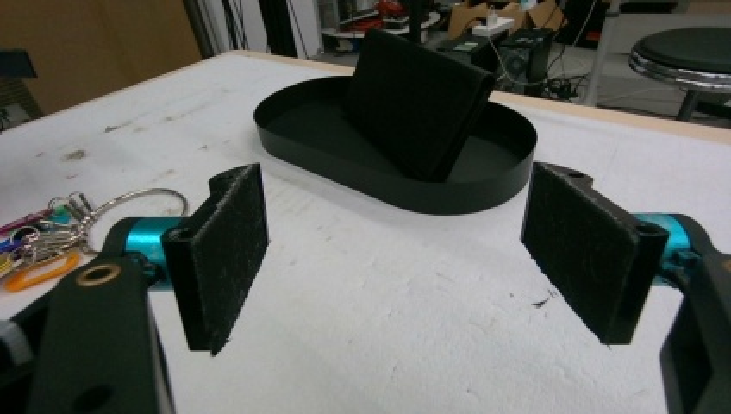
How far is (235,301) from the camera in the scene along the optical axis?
0.282 feet

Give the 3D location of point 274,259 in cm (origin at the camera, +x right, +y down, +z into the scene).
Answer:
(-6.4, 3.8, 26.5)

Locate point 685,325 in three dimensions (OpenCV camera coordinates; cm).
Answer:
(5.6, 2.1, 6.5)

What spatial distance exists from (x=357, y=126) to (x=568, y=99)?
1805 millimetres

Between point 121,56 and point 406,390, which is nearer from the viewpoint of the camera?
point 406,390

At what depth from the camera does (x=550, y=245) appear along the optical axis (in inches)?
3.94

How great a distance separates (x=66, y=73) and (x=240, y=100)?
1615mm

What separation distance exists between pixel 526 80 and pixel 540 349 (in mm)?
1692

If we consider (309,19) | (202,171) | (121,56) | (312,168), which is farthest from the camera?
(309,19)

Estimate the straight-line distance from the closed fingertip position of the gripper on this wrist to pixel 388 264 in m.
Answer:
0.142

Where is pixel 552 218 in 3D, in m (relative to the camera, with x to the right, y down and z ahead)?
(0.049, 0.003, 0.098)

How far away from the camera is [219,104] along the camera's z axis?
519 mm

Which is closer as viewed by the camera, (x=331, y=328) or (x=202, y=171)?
(x=331, y=328)

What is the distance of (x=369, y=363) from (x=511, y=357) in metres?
0.073

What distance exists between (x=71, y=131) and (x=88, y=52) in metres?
1.514

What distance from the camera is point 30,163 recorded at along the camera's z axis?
0.428m

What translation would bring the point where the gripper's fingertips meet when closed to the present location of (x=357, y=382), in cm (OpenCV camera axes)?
(-1.3, 8.3, 7.7)

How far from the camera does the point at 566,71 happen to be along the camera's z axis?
6.668ft

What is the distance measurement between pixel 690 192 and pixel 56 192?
1.831ft

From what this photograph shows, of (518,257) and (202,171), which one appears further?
(202,171)

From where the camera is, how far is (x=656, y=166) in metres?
0.308

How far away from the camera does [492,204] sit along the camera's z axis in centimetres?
28.3

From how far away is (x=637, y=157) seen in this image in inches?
12.65

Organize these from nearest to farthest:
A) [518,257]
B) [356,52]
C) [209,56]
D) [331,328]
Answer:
[331,328] < [518,257] < [209,56] < [356,52]

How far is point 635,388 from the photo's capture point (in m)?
0.174

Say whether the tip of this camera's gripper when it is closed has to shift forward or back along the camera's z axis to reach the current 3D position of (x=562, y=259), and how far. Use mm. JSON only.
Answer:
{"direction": "back", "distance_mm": 18}

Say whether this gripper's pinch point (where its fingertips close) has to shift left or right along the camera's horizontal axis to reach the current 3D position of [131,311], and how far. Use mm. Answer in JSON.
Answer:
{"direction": "left", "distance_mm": 45}
